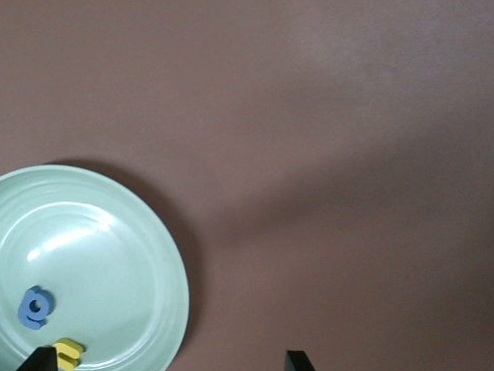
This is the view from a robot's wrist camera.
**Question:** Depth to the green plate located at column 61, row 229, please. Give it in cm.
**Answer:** Roughly 30.8 centimetres from the viewpoint.

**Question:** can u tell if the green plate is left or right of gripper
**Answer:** That's left.

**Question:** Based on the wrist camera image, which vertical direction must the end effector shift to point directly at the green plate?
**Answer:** Up, toward the green plate.

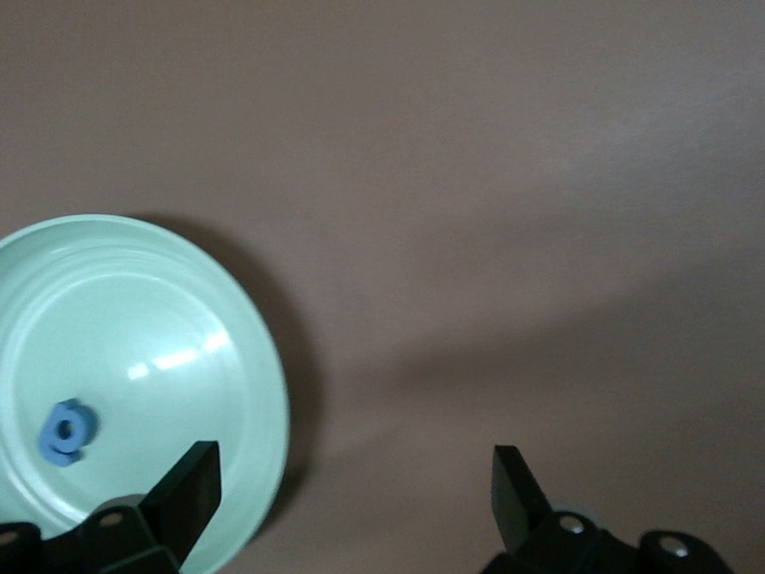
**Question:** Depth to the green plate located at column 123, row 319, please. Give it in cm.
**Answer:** Roughly 25.1 centimetres from the viewpoint.

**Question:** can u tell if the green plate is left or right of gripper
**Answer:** That's left.

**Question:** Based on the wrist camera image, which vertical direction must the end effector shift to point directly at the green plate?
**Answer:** Up, toward the green plate.

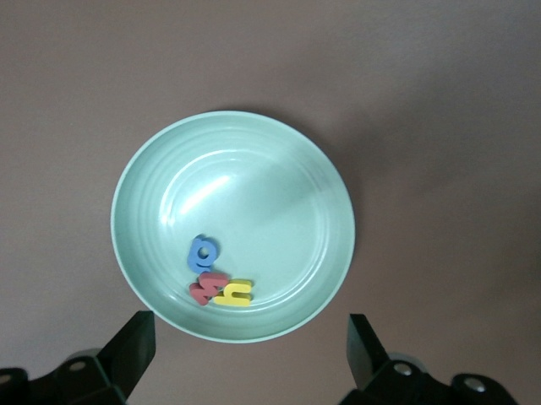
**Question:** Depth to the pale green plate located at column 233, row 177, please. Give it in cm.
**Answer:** Roughly 27.6 centimetres from the viewpoint.

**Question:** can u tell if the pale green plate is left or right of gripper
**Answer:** That's left.

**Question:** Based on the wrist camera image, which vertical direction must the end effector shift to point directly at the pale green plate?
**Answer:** Up, toward the pale green plate.

